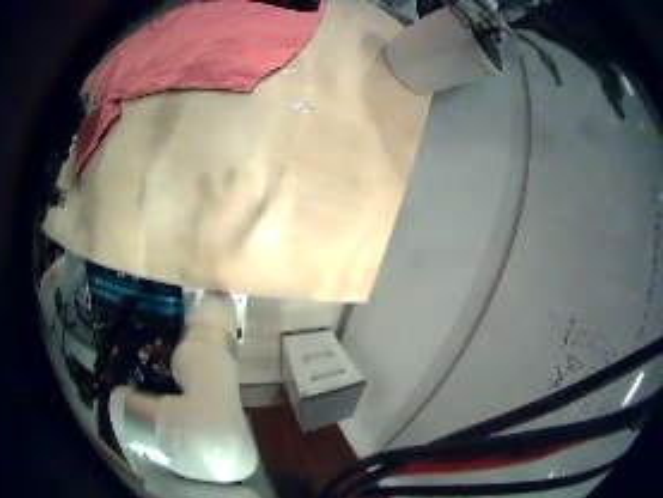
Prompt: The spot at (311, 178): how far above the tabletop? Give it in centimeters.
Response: 0.0 cm.

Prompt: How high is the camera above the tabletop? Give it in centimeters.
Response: 32.4 cm.

